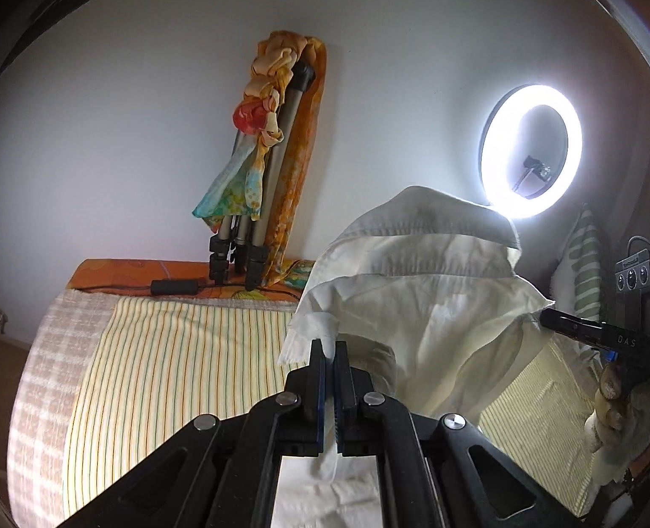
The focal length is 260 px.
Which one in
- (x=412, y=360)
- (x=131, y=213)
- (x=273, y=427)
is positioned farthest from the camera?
(x=131, y=213)

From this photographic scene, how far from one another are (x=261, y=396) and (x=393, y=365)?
16.5cm

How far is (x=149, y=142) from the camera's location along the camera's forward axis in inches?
9.86

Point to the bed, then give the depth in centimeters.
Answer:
(172,358), 23.0 centimeters

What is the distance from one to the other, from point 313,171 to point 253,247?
13.1cm

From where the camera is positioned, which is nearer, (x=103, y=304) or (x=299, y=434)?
(x=299, y=434)

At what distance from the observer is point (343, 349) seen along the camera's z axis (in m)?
0.109

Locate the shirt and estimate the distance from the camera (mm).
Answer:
[426,307], 151 mm

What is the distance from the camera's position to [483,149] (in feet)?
1.001

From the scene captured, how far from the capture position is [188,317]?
0.915 feet

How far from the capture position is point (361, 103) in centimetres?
29.3

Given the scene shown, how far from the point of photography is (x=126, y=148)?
9.54 inches

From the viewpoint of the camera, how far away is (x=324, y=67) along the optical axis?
0.759 ft

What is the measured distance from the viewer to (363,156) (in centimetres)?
34.1

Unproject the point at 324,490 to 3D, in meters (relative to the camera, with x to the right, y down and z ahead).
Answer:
(0.000, 0.191, 0.158)

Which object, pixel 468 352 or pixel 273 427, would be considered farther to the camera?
pixel 468 352

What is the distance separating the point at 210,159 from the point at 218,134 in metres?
0.036

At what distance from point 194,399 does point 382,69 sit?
17.31 inches

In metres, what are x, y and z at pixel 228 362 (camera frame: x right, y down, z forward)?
(-0.104, 0.104, 0.252)
